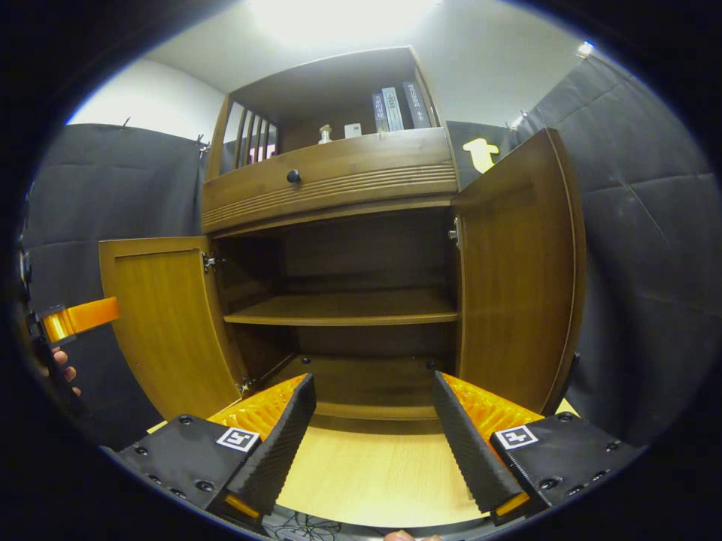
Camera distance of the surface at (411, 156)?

Looks like 36.6 centimeters.

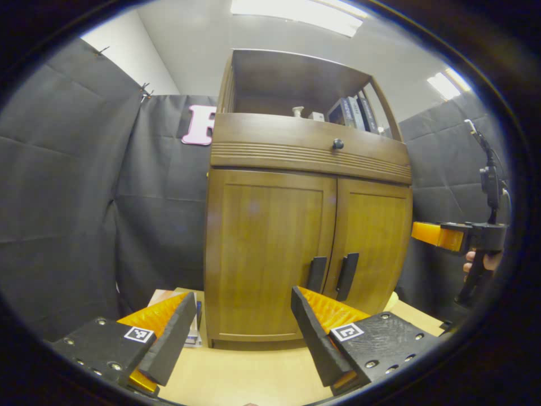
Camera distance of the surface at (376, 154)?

Looks like 34.6 centimeters.

